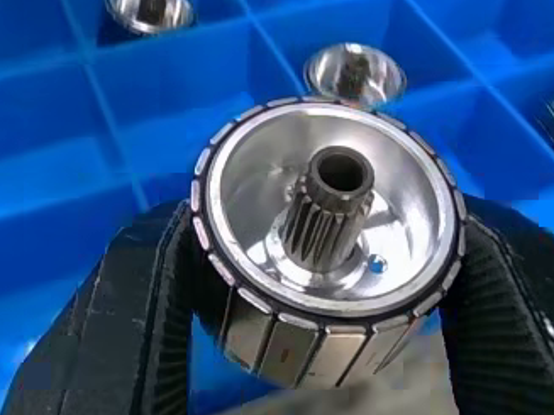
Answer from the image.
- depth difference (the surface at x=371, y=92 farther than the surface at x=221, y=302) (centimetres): 11.8
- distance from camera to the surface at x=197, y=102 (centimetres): 21.1
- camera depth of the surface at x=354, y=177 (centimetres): 8.9
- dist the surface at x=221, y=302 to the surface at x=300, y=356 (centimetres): 1.2
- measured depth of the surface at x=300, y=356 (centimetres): 8.7
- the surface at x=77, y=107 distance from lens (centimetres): 19.4
